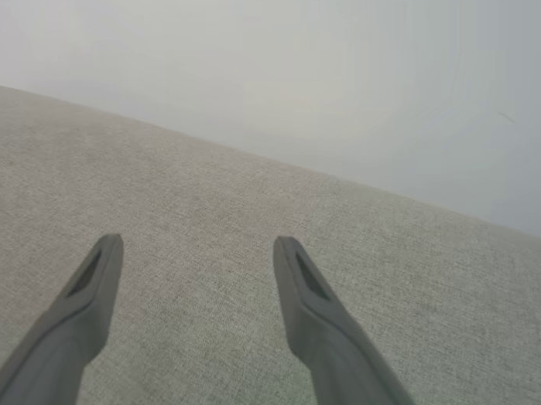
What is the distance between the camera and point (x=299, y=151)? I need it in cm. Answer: 49.5 cm
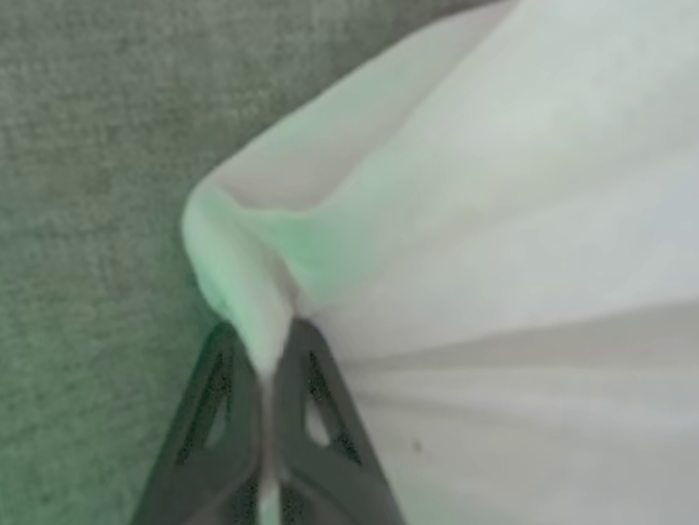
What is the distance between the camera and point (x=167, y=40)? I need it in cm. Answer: 7.8 cm
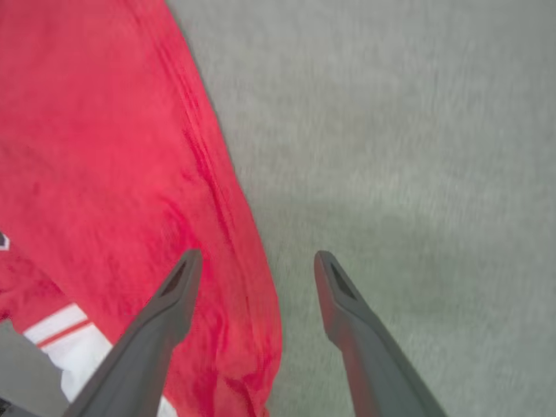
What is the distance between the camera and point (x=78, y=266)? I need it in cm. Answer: 15.7 cm
